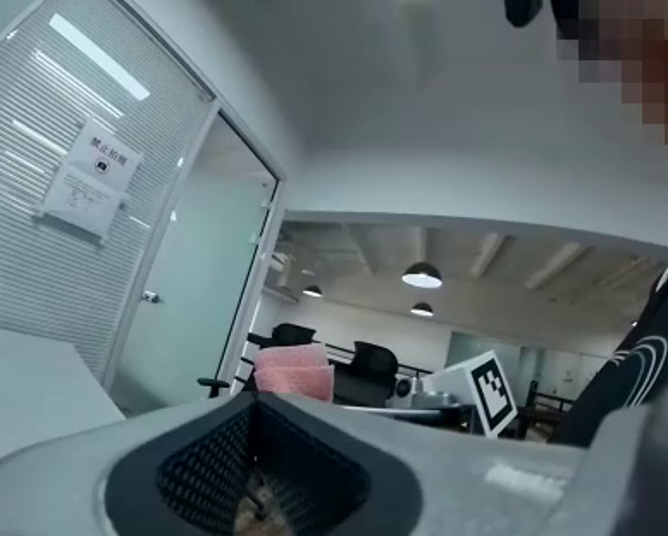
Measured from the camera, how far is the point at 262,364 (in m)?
0.167

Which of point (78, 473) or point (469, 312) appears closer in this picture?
point (78, 473)

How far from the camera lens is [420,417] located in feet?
0.605

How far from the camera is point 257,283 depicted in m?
2.107

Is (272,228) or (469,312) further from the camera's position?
(469,312)

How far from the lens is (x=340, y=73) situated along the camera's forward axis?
2.295 m

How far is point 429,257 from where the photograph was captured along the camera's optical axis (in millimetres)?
5353

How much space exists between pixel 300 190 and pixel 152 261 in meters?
1.581

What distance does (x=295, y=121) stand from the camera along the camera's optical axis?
2438 millimetres

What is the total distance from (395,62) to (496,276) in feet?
15.891

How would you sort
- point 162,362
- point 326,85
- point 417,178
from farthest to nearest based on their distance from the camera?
1. point 326,85
2. point 417,178
3. point 162,362

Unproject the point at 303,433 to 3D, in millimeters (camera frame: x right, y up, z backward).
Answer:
(-7, -53, -75)

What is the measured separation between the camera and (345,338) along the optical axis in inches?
225.19

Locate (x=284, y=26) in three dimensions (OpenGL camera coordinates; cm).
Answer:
(-30.8, 222.3, -186.0)

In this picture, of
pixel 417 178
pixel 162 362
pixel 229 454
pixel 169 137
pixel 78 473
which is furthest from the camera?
pixel 417 178

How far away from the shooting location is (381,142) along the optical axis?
92.96 inches

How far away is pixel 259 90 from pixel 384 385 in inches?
94.77

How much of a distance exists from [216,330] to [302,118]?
2.311 meters

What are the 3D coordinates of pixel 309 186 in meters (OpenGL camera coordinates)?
(-0.217, 0.769, -2.411)

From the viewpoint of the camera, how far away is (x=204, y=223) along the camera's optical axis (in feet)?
5.656

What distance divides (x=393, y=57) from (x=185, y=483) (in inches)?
114.89

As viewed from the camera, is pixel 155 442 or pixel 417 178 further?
pixel 417 178

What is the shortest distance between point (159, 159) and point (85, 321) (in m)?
0.958
